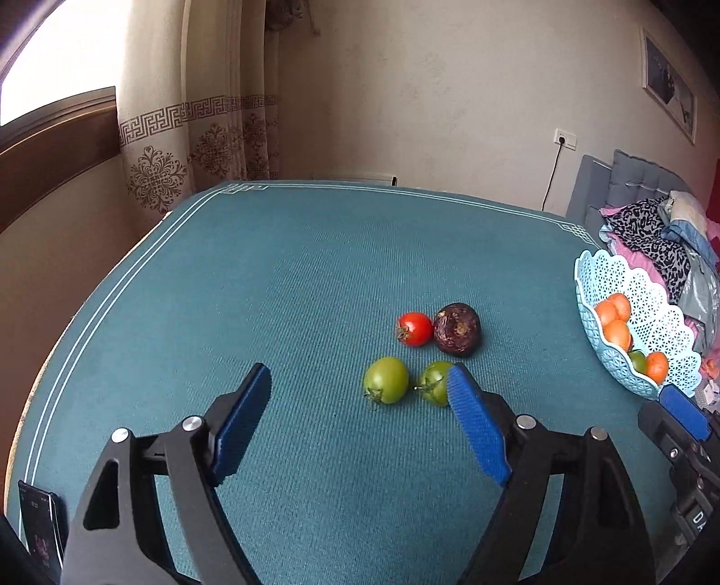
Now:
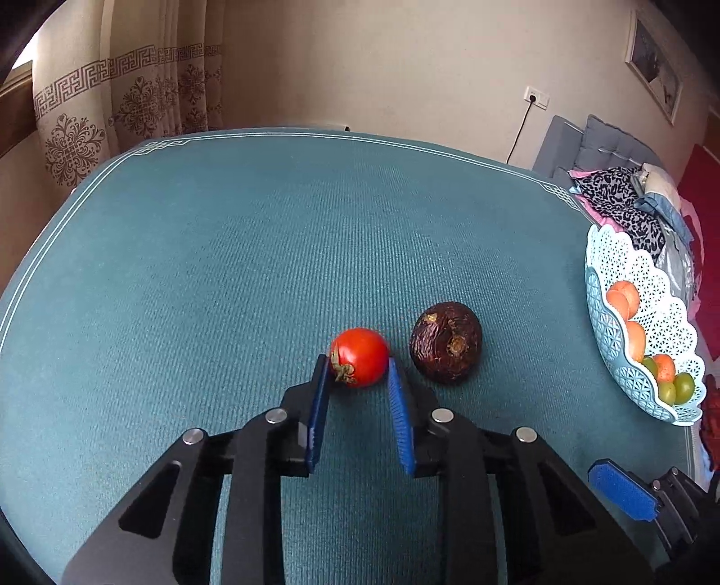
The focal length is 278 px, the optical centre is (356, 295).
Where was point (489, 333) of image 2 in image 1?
[494, 328]
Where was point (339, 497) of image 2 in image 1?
[383, 415]
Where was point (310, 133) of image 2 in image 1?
[365, 186]
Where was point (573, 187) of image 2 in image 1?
[604, 225]
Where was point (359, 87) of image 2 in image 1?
[403, 139]
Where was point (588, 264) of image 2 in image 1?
[577, 279]
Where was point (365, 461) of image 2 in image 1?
[402, 394]
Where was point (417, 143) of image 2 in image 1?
[452, 194]
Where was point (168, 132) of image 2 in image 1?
[236, 174]
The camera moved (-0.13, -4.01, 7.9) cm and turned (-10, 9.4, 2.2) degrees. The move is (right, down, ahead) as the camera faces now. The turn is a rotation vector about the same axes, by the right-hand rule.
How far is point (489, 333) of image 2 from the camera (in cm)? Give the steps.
Same point in image 1: (494, 328)
Lens distortion: too large to triangulate
Depth by eye: about 16.3 cm
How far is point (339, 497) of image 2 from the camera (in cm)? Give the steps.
Same point in image 1: (383, 415)
Lens distortion: too large to triangulate
Depth by eye: about 9.6 cm
